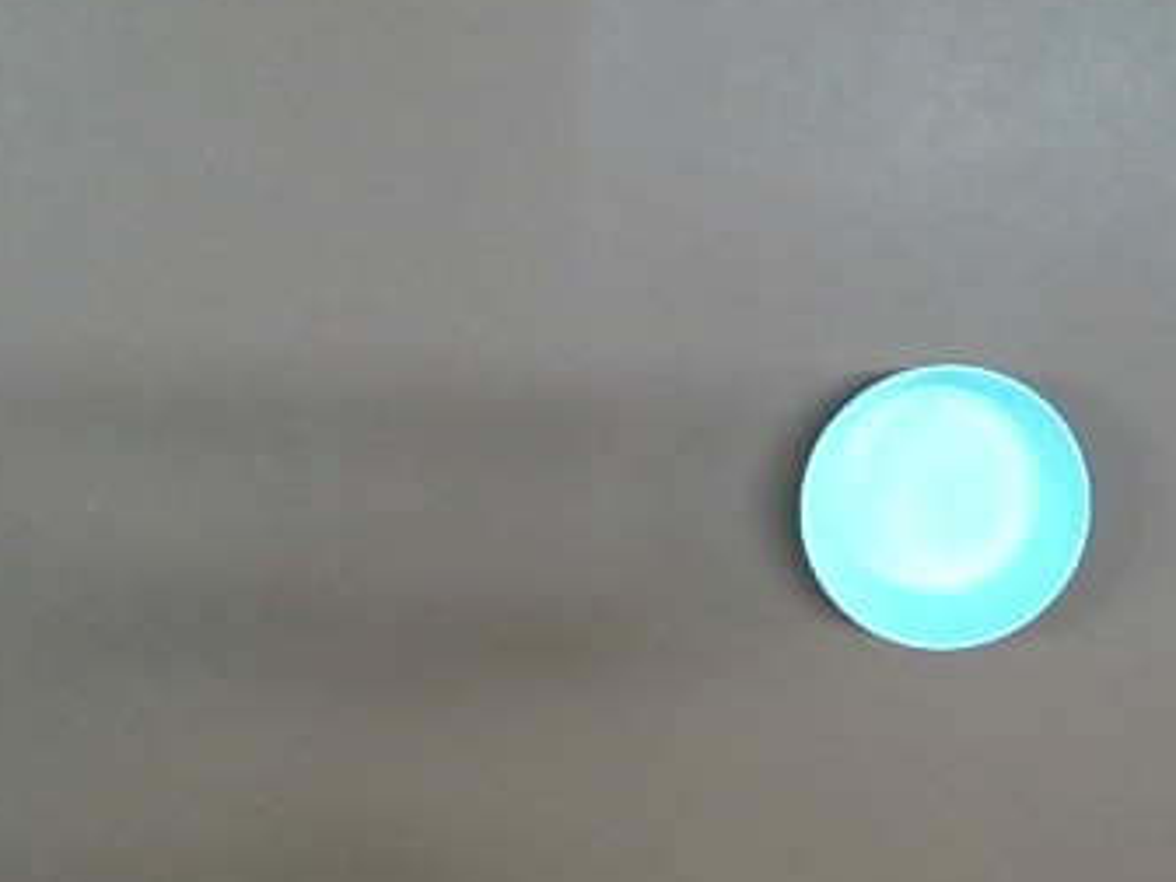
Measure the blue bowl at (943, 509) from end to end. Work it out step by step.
Physical size ≈ 12.2 cm
Edges: (799, 507), (1090, 507)
Size in pixels = 1090 - 799 = 291 px
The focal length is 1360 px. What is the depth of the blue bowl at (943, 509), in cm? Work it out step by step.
Depth = focal length · physical size / size in pixels = 1360 · 12.2 / 291 = 57.0 cm
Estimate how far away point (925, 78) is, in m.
0.557
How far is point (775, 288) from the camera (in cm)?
57.7
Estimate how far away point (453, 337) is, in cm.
58.3
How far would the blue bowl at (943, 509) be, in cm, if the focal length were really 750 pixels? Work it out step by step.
Depth = focal length · physical size / size in pixels = 750 · 12.2 / 291 = 31.4 cm
